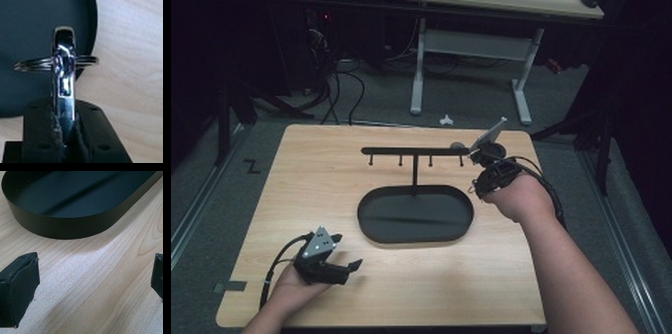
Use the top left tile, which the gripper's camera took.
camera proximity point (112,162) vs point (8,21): point (112,162)
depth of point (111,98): 287 millimeters
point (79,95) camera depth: 282 millimeters
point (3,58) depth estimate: 269 millimeters
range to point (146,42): 294 millimeters
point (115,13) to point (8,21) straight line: 94 millimeters
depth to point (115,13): 290 millimeters
